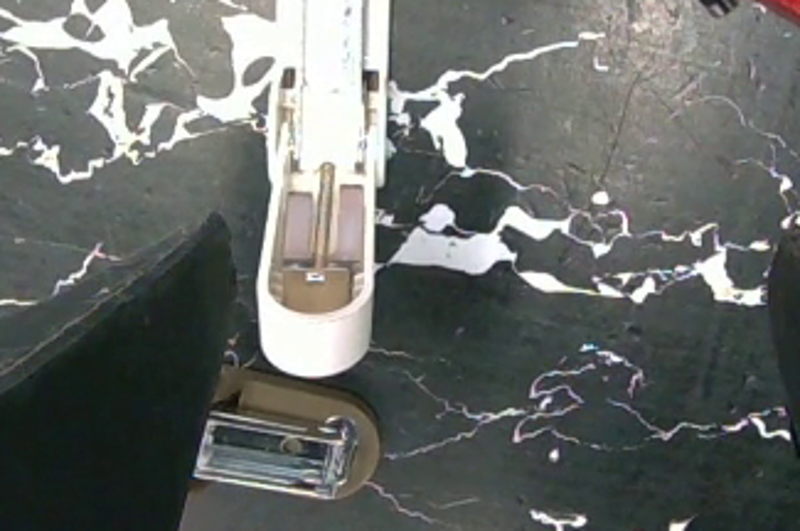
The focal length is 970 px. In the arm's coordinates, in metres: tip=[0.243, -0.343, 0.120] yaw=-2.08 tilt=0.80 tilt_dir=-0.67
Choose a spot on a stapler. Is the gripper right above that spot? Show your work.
Stapler: at (323, 175)
Spot straight below the gripper: (438, 170)
Offset right in the picture ~ -0.028 m
Offset up in the picture ~ 0.004 m
Picture right, in the arm's axes = (cos(yaw), sin(yaw)) = (cos(-2.08), sin(-2.08)) = (-0.487, -0.873)
Picture up, in the arm's axes = (-sin(yaw), cos(yaw)) = (0.873, -0.487)
Move = offset right * picture right + offset up * picture up = -0.028 * (-0.487, -0.873) + 0.004 * (0.873, -0.487) = (0.017, 0.022) m
New position = tip + move = (0.243, -0.343) + (0.017, 0.022) = (0.260, -0.321) m
Distance to move = sqrt(0.017**2 + 0.022**2) = 0.028 m
Lined up (within 0.02 m)? 0.028 >= 0.02, so no
